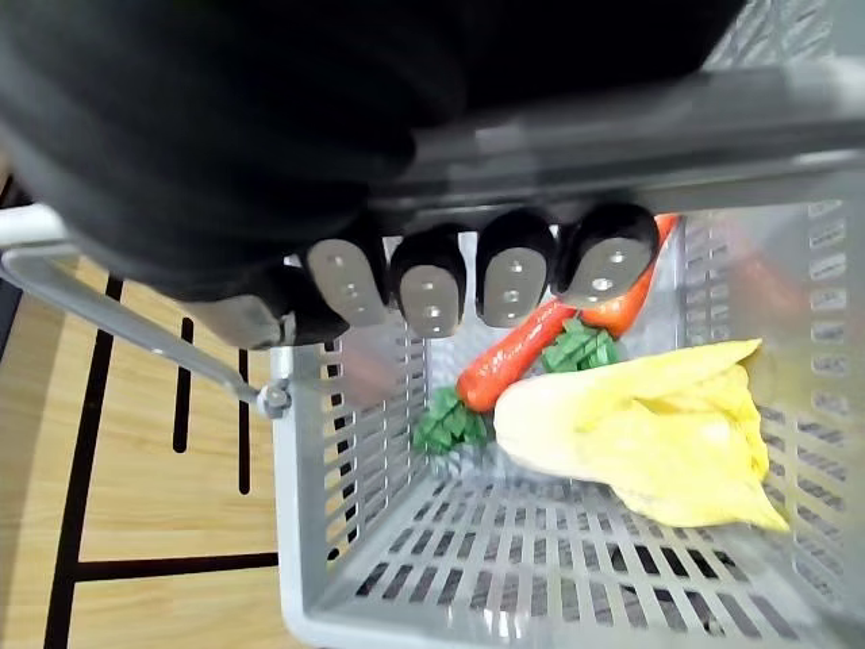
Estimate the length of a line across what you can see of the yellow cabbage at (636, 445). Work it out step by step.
Real size ≈ 9.9 cm
Edges: (625, 363), (646, 517)
Size in the image = sqrt((646 - 625)^2 + (517 - 363)^2) = 155 px
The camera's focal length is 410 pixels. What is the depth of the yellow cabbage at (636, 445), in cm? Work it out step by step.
Depth = focal length * real size / size in the image = 410 * 9.9 / 155 = 26.2 cm
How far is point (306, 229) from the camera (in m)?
0.066
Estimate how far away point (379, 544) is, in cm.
25.2
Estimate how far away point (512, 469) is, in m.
0.320
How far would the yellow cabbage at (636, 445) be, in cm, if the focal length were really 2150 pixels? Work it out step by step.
Depth = focal length * real size / size in the image = 2150 * 9.9 / 155 = 137.3 cm
